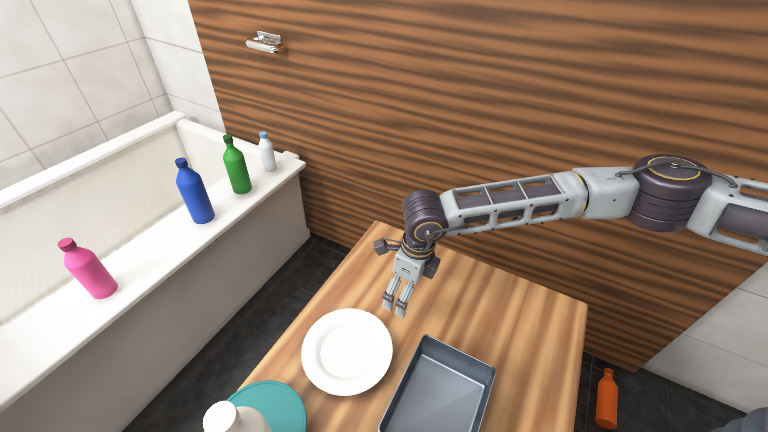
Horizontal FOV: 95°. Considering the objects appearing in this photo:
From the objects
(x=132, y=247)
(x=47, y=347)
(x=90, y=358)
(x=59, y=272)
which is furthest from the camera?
(x=59, y=272)

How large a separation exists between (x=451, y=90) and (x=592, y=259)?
80.5cm

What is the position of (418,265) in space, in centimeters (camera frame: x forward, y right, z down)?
(65.9, 6.4, 9.2)

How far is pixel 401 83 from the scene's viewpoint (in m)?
1.255

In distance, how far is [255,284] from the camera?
1764 millimetres

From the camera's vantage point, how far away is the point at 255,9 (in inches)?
53.54

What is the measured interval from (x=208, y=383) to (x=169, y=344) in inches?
9.17

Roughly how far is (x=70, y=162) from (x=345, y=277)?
152.1 cm

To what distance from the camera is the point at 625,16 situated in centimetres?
86.5

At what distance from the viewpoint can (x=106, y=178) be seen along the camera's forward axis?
171.3 centimetres

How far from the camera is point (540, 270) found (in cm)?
145.8

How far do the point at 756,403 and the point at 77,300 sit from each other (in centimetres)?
247.3

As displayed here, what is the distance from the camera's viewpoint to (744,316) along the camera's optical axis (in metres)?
1.225

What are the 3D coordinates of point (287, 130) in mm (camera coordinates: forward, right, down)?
(1679, -456, -404)

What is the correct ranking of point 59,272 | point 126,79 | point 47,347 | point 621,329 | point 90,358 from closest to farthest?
point 47,347, point 90,358, point 621,329, point 59,272, point 126,79

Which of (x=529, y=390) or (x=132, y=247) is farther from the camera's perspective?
(x=132, y=247)

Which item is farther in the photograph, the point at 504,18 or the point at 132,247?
the point at 132,247

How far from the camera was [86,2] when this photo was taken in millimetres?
1588

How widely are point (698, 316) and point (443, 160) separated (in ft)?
3.437

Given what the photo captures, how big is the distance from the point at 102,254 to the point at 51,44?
98.1 centimetres

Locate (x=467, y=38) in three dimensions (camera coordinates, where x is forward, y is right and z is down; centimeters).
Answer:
(106.4, 25.0, -53.1)

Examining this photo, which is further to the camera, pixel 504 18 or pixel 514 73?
pixel 514 73

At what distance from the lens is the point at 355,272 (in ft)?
2.989
